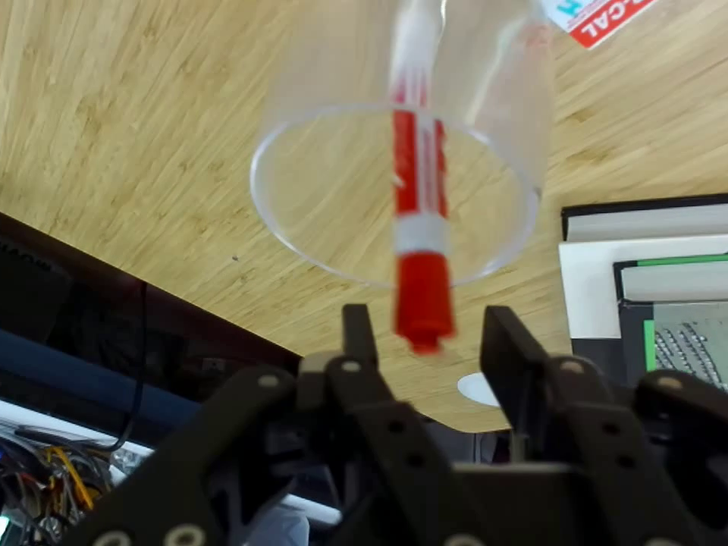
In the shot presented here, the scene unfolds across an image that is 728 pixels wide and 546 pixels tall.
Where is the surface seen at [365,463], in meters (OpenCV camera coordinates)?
(0.000, 0.032, 0.094)

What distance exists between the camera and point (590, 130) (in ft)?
0.985

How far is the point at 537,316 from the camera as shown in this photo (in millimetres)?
466

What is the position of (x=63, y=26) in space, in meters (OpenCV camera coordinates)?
(-0.162, -0.133, 0.291)

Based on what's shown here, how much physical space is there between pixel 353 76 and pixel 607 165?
0.230 metres

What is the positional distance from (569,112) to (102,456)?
64.5 centimetres

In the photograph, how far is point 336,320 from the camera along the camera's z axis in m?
0.539

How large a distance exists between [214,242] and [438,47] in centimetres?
34.7

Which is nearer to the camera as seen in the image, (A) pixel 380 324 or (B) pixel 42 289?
(A) pixel 380 324

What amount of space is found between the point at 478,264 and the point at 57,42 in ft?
0.899

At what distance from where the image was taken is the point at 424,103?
130 mm

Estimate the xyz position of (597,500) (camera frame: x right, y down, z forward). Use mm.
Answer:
(34, 33, 83)

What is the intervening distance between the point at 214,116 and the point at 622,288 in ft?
0.857

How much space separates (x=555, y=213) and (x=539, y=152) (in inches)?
8.82

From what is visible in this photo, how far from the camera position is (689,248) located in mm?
320

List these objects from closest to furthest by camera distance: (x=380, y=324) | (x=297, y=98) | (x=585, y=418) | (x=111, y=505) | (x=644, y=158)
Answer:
(x=111, y=505) → (x=585, y=418) → (x=297, y=98) → (x=644, y=158) → (x=380, y=324)

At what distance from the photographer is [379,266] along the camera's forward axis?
195 millimetres

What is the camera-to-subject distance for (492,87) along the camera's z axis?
0.141 metres

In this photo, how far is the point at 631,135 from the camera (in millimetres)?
299

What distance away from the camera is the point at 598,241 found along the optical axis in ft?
1.085

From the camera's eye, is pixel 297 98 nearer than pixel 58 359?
Yes

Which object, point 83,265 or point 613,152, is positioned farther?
point 83,265

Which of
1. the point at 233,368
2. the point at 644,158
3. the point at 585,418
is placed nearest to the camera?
the point at 585,418
